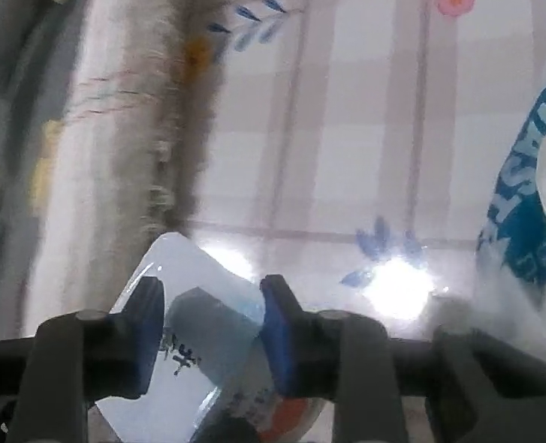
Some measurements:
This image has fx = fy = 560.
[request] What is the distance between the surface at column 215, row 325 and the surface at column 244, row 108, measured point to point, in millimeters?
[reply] Roughly 217 millimeters.
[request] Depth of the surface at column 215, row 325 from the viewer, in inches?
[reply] Roughly 5.3 inches.
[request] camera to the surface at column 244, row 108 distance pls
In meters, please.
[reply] Roughly 0.330 meters.
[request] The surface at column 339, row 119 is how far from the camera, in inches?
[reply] Roughly 11.3 inches.
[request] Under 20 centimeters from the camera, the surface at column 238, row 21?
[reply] No.
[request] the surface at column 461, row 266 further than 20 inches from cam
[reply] No.
